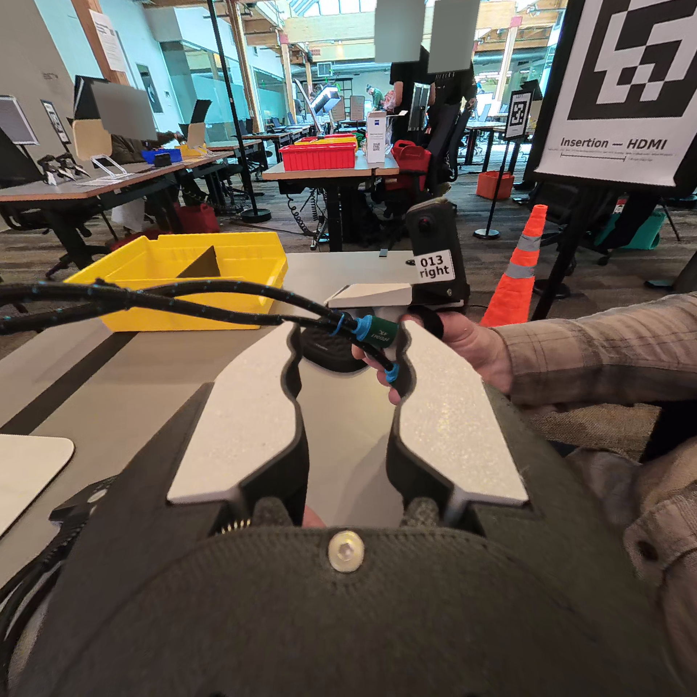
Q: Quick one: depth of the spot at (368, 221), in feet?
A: Roughly 9.5 feet
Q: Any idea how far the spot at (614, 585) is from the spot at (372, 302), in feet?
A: Roughly 0.6 feet
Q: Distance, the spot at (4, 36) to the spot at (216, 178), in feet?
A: Roughly 14.2 feet
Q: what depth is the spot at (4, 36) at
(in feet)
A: Roughly 14.5 feet
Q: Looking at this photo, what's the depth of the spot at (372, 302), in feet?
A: Roughly 0.7 feet
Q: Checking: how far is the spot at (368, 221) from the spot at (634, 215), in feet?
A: Roughly 6.8 feet
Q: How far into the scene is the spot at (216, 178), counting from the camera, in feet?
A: Roughly 12.5 feet
